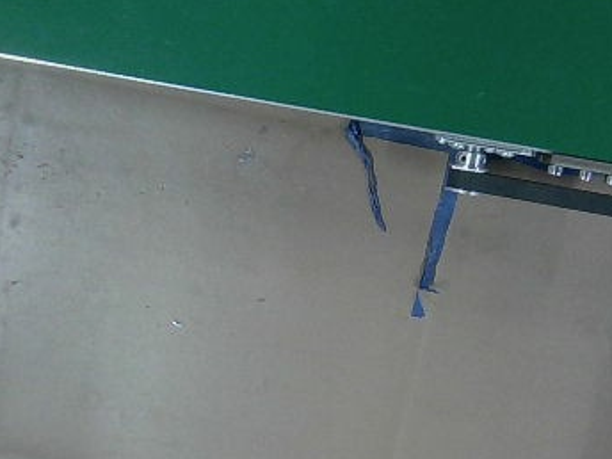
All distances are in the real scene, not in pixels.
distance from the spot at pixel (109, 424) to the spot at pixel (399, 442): 17.7cm
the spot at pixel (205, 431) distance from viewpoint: 49.6cm
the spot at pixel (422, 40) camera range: 40.0cm
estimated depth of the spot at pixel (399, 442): 49.2cm
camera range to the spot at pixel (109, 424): 49.8cm
